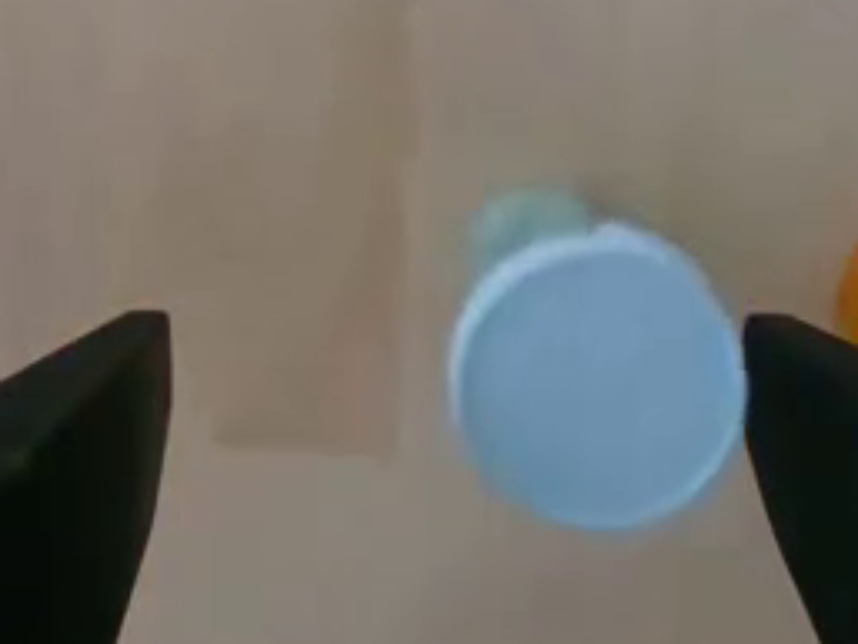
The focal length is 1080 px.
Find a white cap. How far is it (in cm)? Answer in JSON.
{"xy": [595, 342], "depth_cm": 10.0}
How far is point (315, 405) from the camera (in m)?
0.166
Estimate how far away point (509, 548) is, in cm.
16.7
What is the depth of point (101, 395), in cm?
8.4
